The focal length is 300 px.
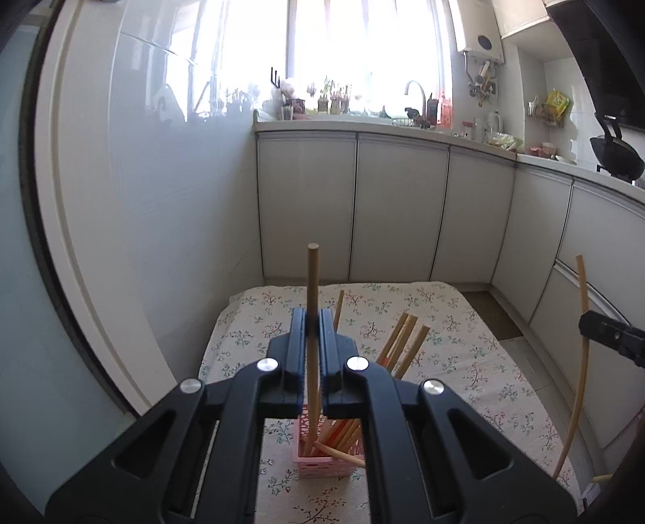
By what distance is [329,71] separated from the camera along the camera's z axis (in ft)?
4.13

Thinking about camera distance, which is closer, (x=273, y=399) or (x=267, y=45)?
(x=273, y=399)

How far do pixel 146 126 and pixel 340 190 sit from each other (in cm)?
75.9

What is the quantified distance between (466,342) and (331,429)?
37.8cm

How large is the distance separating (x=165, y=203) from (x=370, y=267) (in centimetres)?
88.0

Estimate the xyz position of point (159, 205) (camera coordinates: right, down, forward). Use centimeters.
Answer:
(-27.2, -8.5, 38.4)

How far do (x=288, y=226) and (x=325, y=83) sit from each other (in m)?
0.98

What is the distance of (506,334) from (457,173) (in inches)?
29.70

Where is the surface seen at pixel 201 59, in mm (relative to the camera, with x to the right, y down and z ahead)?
(-254, -450, 405)

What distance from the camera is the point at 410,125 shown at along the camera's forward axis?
1169 mm

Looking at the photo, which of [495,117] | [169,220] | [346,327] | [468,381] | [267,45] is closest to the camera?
[468,381]

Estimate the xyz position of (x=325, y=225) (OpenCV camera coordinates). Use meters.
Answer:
(0.062, -0.113, 1.019)

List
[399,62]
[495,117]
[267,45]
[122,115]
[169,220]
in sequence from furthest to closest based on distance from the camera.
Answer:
1. [399,62]
2. [495,117]
3. [267,45]
4. [169,220]
5. [122,115]

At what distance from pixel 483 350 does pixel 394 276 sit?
2.308ft

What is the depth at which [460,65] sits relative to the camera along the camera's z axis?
3.431 ft

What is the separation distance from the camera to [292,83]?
4.027 ft

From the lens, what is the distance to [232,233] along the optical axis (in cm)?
76.5

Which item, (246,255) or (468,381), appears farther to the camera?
(246,255)

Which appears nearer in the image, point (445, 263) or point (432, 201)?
point (432, 201)

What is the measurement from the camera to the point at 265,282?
1.15m

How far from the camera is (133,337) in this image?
18.3cm

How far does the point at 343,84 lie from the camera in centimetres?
126.9

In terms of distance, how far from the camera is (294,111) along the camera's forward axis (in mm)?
1298
